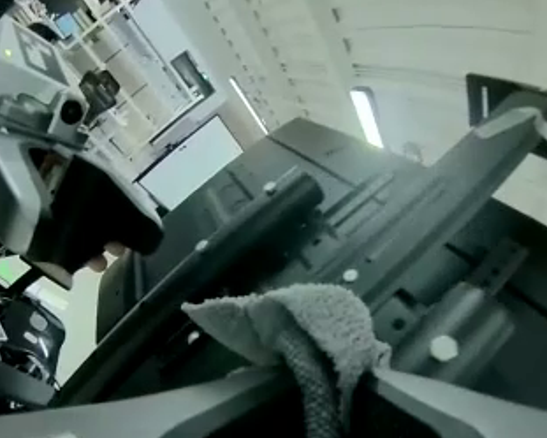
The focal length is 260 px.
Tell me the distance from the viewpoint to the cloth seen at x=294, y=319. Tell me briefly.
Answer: Maybe 0.09 m.
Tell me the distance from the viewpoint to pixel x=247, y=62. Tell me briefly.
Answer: Maybe 4.14 m.
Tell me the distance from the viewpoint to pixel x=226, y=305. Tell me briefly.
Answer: Maybe 0.10 m.
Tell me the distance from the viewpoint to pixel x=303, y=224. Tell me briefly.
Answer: Maybe 0.29 m.
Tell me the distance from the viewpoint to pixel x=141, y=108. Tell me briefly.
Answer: Maybe 4.20 m.
